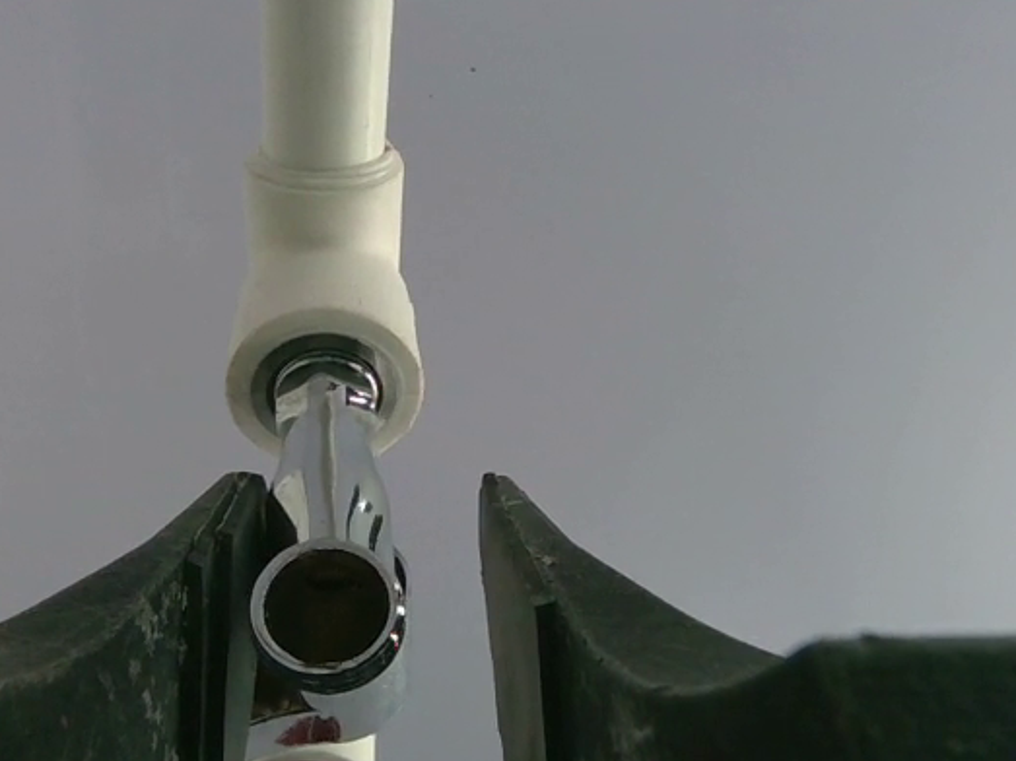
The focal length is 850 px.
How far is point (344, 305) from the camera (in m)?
0.158
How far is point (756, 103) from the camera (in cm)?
55.8
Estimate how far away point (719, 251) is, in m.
0.588
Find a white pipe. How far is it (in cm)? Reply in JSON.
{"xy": [338, 30], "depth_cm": 14.9}
